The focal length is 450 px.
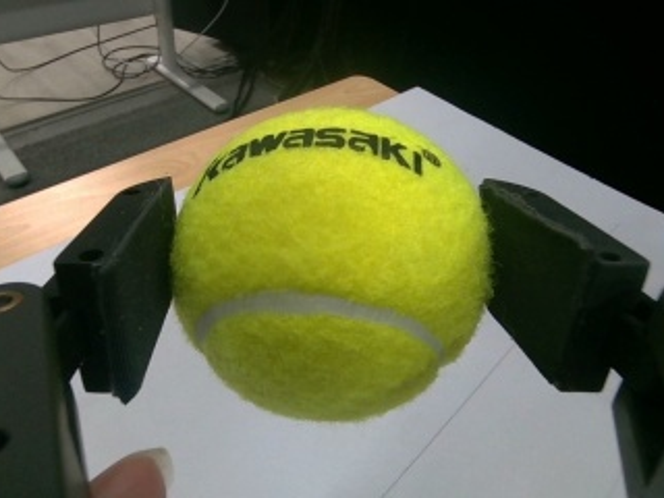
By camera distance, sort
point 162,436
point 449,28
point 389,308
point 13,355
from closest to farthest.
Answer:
1. point 13,355
2. point 389,308
3. point 162,436
4. point 449,28

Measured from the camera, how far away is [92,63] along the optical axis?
1976 mm

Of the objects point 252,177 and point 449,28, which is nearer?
point 252,177

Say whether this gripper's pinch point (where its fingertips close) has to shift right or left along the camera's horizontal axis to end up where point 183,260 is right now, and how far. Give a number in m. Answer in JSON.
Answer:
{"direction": "left", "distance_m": 0.028}

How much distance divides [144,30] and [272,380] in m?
2.65

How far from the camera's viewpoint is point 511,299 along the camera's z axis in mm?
100

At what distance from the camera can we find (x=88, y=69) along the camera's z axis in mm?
1931

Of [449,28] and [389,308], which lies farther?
[449,28]

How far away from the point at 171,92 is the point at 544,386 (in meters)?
1.94

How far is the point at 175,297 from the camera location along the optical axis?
10.0cm

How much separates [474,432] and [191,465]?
17.8 centimetres

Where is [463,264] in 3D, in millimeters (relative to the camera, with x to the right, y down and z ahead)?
(25, 3, 90)

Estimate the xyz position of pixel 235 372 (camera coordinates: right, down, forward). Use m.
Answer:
(-0.020, 0.025, 0.091)

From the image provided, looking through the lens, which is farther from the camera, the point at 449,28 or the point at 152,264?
the point at 449,28

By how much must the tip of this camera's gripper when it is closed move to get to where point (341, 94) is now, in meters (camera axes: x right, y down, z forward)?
(0.016, -0.216, 0.537)

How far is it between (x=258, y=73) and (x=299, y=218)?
216.8cm

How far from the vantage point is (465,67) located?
133.9 centimetres

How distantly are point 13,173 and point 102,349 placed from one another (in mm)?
1594

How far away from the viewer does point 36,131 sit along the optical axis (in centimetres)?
156.3

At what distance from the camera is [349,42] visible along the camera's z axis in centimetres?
159.4

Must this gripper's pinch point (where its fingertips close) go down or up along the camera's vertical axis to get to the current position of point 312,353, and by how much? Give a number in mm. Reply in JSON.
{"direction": "down", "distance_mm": 24}

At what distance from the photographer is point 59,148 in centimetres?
151.4

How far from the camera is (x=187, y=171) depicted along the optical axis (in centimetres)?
47.4

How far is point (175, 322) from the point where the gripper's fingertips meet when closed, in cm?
23.8

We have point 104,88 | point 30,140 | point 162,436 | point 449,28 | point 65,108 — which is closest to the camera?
point 162,436

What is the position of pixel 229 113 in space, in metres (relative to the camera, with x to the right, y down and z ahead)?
(-0.424, -0.558, 1.822)

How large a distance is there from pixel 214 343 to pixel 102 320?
0.02m
